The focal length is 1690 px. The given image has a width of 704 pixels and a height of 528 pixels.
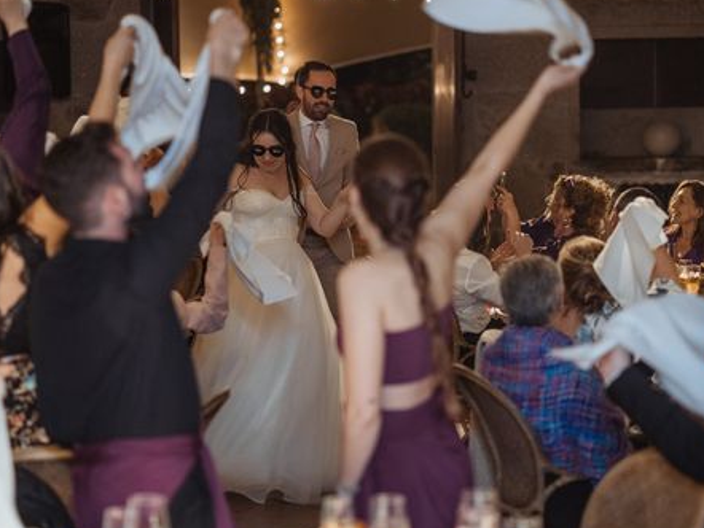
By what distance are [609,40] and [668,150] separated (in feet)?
3.81

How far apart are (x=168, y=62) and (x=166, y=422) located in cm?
97

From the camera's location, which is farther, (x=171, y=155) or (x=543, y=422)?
(x=543, y=422)

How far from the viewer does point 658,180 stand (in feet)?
46.8

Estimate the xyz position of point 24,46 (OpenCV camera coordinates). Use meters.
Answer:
(-0.81, -0.54, 4.22)

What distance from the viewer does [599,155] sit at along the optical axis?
14953 millimetres

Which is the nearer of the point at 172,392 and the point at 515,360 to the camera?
the point at 172,392

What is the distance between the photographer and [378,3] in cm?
1876

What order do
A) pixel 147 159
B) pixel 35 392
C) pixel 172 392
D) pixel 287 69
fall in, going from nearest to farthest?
pixel 172 392
pixel 35 392
pixel 147 159
pixel 287 69

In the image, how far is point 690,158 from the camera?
14.5 meters

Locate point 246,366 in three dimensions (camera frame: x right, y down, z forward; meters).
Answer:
(-0.42, 0.41, 6.72)

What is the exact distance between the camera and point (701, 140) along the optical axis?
15.1 meters

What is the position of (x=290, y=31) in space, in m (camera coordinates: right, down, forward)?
(-0.68, -2.58, 18.71)

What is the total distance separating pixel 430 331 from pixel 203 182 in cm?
57

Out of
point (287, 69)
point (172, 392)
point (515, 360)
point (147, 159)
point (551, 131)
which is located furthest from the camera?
point (287, 69)

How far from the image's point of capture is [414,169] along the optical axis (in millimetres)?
3383

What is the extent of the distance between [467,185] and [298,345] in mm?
3258

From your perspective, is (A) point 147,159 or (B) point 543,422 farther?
(A) point 147,159

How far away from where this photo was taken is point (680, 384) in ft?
11.0

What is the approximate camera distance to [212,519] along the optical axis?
327 cm

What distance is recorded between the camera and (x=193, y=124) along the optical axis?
3.36m

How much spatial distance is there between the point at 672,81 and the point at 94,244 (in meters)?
12.6

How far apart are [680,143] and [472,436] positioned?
1017 cm
